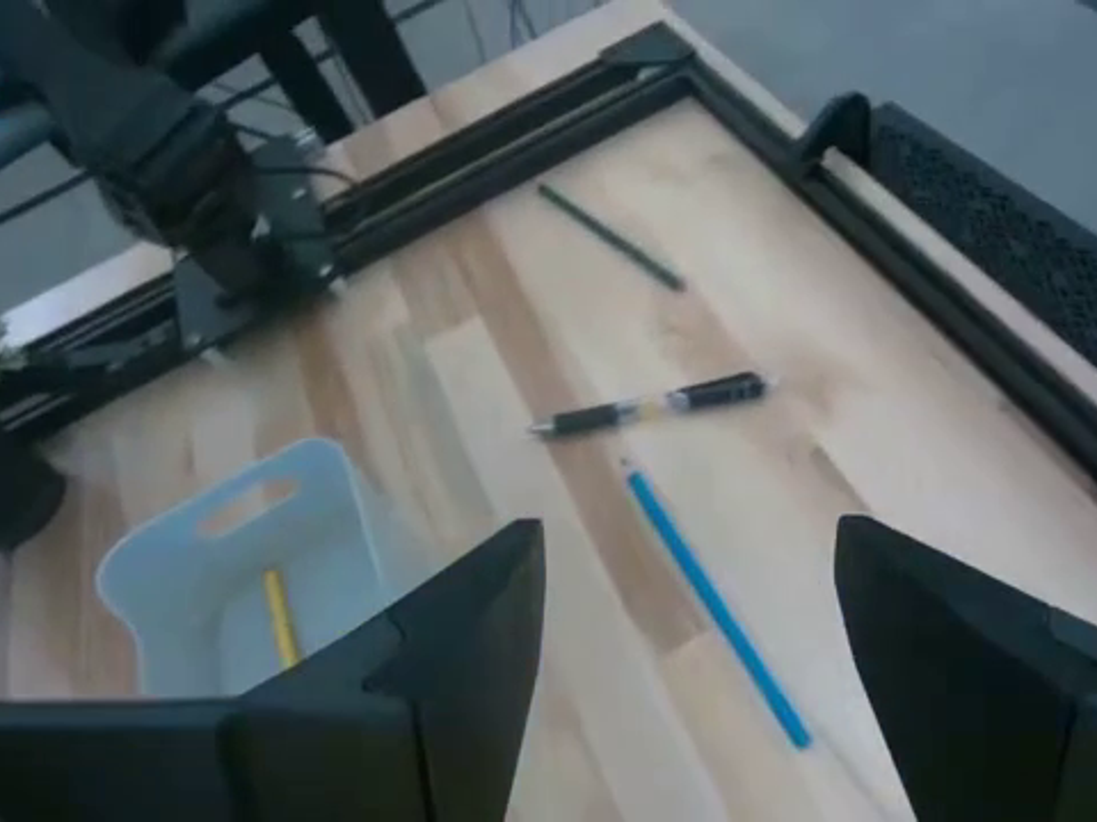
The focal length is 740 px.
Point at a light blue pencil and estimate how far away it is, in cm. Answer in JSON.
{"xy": [714, 606], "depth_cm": 36.0}
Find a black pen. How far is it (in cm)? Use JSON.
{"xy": [652, 405], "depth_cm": 43.3}
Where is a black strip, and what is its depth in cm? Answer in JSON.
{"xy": [1052, 288], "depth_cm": 72.8}
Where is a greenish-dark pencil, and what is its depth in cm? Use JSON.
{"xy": [611, 236], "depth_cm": 51.3}
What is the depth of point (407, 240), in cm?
56.5
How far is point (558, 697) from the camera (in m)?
0.357
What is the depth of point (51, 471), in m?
0.502
